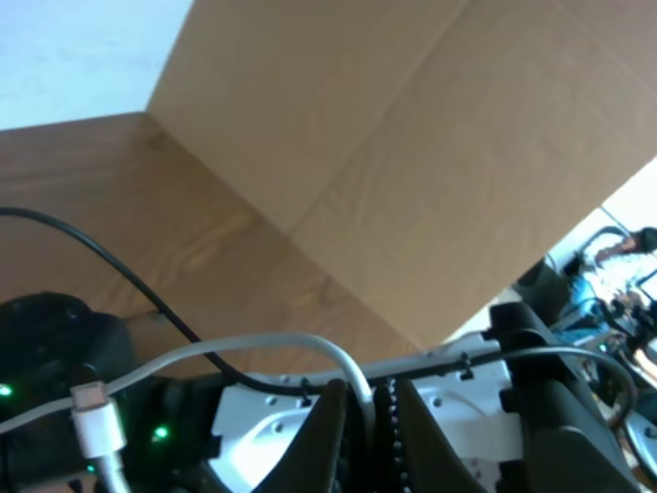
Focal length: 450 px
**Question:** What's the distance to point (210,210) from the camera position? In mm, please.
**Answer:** 895 millimetres

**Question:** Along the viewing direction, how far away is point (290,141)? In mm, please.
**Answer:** 896 millimetres

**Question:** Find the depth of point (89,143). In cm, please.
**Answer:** 82.4 centimetres

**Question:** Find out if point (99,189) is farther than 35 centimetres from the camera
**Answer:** Yes

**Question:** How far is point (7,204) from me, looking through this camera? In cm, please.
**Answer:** 64.3 centimetres

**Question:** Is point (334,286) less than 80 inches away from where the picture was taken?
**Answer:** Yes

